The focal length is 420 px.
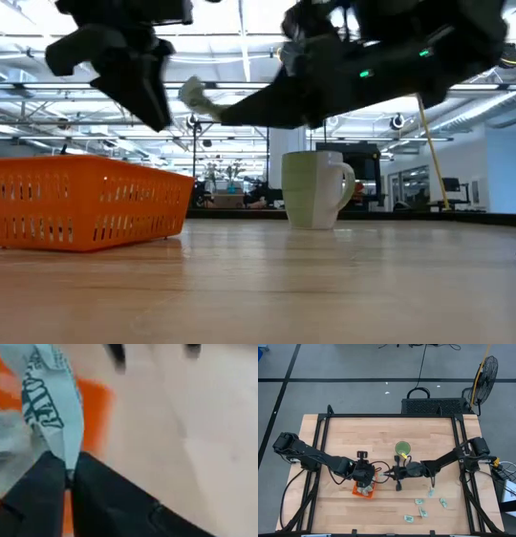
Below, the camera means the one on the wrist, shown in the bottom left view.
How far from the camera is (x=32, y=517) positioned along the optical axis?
2.70 inches

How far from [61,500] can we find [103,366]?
315 mm

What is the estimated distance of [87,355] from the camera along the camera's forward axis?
387mm

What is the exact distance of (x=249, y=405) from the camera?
0.41 metres

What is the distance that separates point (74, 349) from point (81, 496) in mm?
315

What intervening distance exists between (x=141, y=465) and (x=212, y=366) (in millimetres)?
190

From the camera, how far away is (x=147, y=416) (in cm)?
34.5

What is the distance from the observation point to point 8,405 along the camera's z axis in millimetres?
254

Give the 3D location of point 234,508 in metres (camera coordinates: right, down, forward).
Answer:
(0.064, 0.043, 0.299)

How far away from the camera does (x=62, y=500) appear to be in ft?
0.26

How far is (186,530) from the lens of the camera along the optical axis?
0.07 meters

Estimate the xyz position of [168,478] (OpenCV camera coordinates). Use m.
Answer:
(0.024, 0.025, 0.299)

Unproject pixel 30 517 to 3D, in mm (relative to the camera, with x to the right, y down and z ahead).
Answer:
(-16, 13, 68)

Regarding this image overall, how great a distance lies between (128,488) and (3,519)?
27 millimetres

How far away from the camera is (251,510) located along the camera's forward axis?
0.30m

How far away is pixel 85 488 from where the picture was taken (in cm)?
8.8

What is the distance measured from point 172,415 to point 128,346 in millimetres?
107
